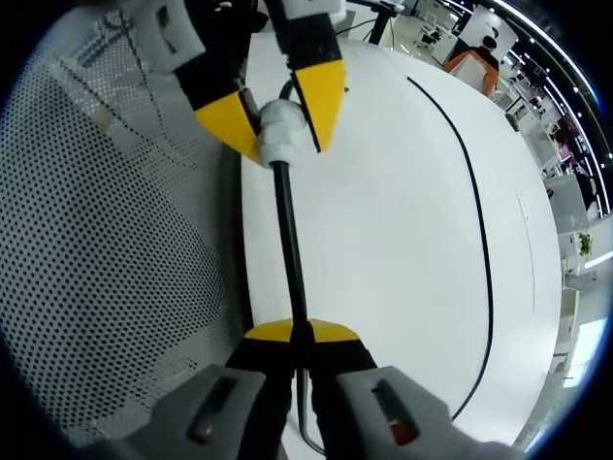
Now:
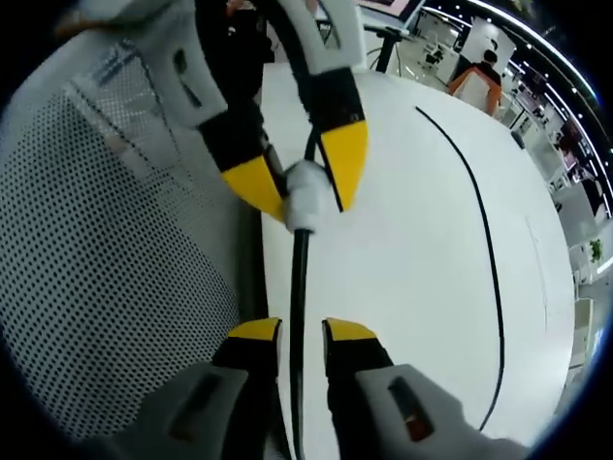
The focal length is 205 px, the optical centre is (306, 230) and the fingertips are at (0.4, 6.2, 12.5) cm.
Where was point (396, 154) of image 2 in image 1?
[385, 119]
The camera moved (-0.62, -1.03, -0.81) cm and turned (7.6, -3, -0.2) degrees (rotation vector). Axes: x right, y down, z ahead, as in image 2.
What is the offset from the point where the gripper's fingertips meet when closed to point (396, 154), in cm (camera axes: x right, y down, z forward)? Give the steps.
Match in image 1: (385, 119)
Lens distortion: too large to triangulate
Estimated depth ≈ 25.8 cm
Right of the camera ≈ 12.8 cm
Down from the camera ≈ -10.8 cm
Offset = (right, down, depth) - fingertips = (12.8, -10.8, 25.8) - (0.4, 6.2, 12.5) = (12.4, -17.0, 13.3) cm
Between the fingers? no
